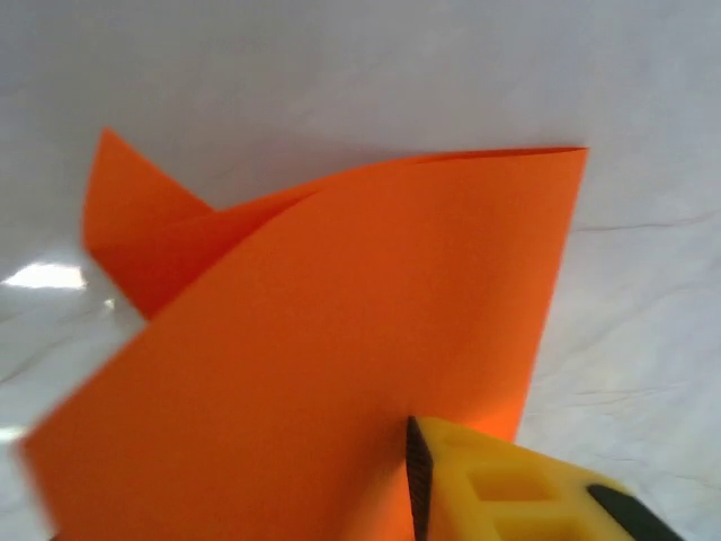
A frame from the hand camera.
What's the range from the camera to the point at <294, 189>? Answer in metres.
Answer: 0.070 m
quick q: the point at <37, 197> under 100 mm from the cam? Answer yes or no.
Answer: yes
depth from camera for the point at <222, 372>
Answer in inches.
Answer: 2.8 in
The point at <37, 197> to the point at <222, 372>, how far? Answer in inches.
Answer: 1.4 in
